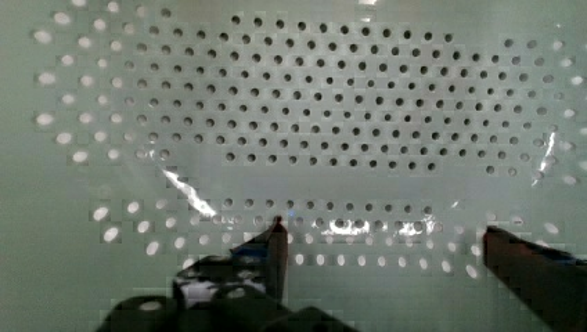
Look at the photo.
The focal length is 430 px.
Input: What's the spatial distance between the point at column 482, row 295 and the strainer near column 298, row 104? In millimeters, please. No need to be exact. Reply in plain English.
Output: That's roughly 110 millimeters.
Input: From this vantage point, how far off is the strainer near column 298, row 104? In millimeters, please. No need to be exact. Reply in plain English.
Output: I'd estimate 171 millimeters.
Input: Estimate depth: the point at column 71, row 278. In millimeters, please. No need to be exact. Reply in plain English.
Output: Roughly 174 millimeters.
